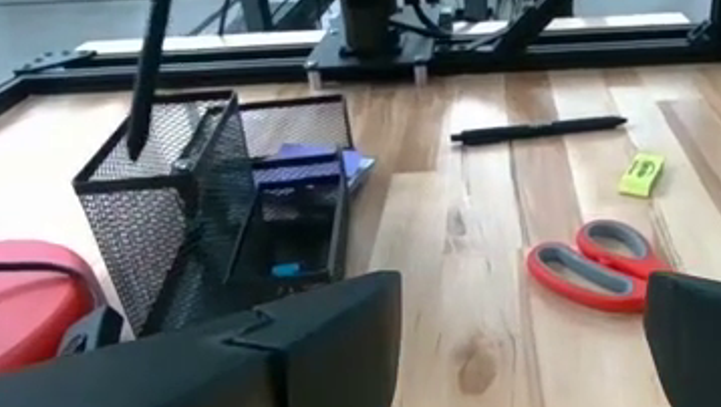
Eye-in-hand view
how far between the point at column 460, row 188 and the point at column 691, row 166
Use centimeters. I'd say 17.0 cm.
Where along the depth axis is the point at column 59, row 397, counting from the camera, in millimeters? It's about 50 mm away.
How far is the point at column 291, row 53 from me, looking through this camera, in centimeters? I'd estimate 73.2 cm.
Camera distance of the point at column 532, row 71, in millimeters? The camera is 640 mm from the point at column 532, row 71.
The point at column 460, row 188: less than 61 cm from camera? Yes
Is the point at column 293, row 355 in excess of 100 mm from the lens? No
